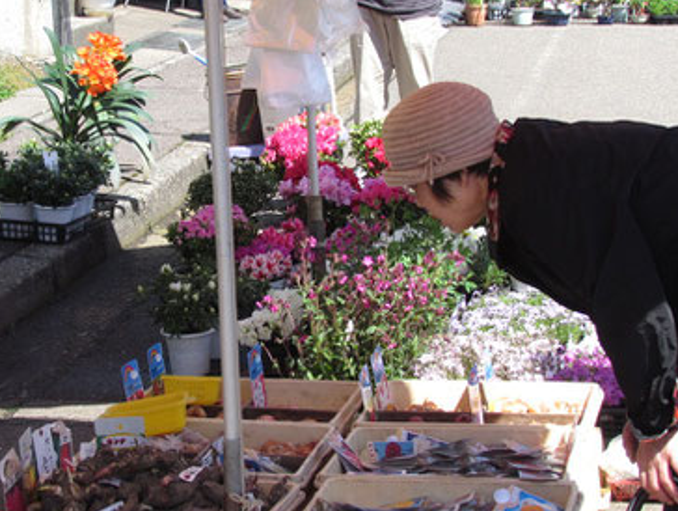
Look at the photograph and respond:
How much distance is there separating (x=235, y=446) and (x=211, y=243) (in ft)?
8.48

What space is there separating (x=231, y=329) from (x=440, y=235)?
2.42 metres

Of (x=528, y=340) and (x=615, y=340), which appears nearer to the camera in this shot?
(x=615, y=340)

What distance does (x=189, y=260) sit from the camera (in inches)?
224

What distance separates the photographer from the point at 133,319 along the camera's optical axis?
6035 mm

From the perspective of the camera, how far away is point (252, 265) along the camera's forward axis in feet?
17.6

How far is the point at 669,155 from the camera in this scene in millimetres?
2707

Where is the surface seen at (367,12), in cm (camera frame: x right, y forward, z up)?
(17, 745, 142)

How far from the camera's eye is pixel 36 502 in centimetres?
353

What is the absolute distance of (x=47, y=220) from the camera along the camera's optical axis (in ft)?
21.0

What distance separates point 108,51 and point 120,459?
11.9 feet

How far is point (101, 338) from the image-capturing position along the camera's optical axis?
5.82m

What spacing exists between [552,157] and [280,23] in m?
2.81

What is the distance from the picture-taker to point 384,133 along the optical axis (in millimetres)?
2812

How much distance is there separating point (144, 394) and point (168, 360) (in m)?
0.96

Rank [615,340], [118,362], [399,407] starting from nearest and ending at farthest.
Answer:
[615,340] → [399,407] → [118,362]

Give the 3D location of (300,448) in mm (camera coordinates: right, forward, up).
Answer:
(-123, 4096, -621)

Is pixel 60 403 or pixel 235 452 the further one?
pixel 60 403

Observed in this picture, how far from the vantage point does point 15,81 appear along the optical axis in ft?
31.6

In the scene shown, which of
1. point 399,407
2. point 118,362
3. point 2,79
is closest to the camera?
point 399,407

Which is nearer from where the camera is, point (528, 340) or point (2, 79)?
point (528, 340)

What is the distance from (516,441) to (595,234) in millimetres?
1461

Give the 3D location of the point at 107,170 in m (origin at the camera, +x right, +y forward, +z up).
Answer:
(-1.22, 6.62, 0.44)
